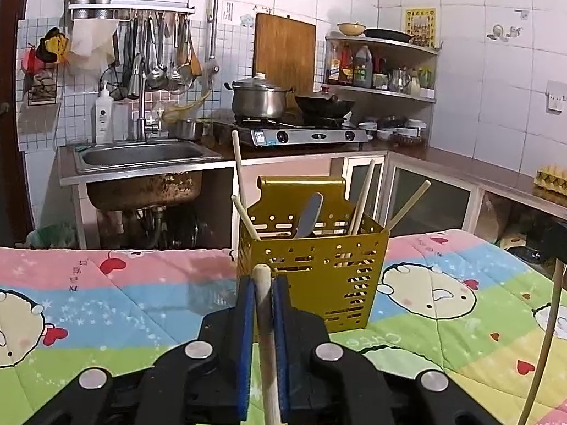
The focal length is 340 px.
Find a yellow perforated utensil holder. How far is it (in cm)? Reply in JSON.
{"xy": [318, 275], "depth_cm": 34.2}
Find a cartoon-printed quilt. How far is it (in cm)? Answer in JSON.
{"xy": [43, 319], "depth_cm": 32.9}
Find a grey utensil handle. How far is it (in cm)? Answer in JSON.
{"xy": [308, 215], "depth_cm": 37.2}
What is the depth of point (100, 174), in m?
0.952
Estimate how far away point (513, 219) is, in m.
1.425
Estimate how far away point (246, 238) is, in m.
0.341
